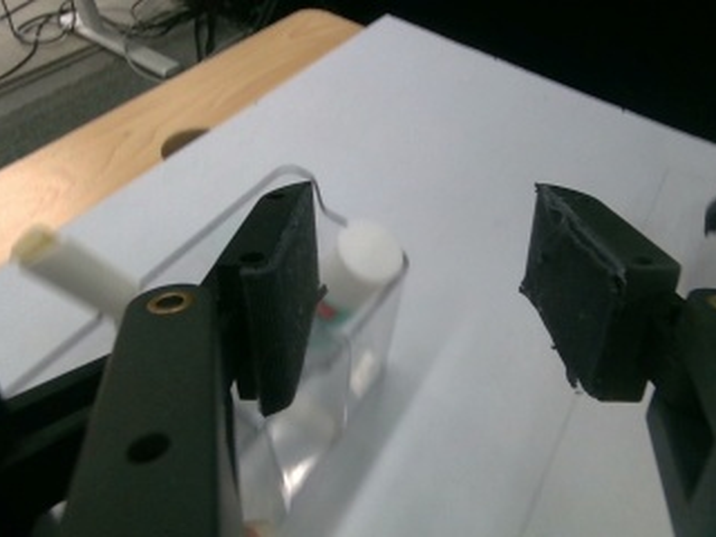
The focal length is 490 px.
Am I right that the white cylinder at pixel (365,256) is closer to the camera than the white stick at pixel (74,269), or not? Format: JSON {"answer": false}
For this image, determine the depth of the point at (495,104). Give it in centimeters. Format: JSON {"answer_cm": 41.0}
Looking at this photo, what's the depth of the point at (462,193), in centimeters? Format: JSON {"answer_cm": 33.6}
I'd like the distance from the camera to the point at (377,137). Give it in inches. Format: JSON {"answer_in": 14.6}
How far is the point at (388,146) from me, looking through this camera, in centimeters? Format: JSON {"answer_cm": 36.3}
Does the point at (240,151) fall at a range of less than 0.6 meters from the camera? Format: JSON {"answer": true}
